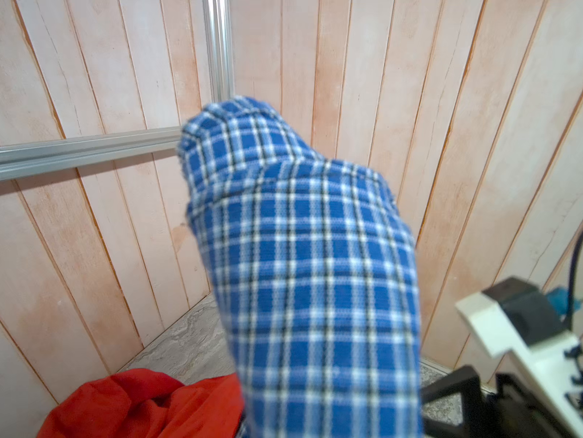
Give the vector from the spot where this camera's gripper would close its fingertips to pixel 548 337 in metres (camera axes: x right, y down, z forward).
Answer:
(0.149, 0.012, 0.043)

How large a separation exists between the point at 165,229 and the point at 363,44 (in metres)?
0.490

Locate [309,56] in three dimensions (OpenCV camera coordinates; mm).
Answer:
(34, -276, 451)

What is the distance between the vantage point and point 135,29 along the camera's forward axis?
15.82 inches

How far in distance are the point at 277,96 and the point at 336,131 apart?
0.141 m

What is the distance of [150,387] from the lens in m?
0.295

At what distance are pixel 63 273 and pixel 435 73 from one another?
0.632m

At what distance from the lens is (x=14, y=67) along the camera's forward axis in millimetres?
305

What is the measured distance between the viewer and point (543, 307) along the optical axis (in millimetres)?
137

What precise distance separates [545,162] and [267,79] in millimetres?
485

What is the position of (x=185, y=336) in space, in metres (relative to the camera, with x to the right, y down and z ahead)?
(-0.226, 0.235, 0.529)

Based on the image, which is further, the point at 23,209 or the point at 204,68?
the point at 204,68

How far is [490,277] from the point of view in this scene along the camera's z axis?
0.426 m

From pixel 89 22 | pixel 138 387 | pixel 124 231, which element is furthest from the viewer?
pixel 124 231

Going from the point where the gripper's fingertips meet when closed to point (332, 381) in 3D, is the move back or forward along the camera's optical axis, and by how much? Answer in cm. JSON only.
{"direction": "back", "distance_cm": 2.7}

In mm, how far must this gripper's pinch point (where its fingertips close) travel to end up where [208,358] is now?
475

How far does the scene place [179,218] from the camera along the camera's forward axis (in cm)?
54.3

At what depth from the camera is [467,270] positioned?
44.0 cm

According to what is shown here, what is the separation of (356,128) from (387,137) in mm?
58

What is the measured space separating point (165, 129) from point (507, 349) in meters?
0.525

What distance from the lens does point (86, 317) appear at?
1.370 feet

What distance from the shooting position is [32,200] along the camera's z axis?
33.9 centimetres

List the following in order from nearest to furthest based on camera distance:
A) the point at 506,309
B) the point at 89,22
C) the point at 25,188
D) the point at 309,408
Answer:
1. the point at 309,408
2. the point at 506,309
3. the point at 25,188
4. the point at 89,22

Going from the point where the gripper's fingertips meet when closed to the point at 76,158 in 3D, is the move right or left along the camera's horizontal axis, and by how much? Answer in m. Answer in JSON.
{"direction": "left", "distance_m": 0.286}

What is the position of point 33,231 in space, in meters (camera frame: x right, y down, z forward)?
(-0.348, 0.016, 0.345)

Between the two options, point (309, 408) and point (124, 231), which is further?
point (124, 231)

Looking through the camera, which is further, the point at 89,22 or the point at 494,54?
the point at 89,22
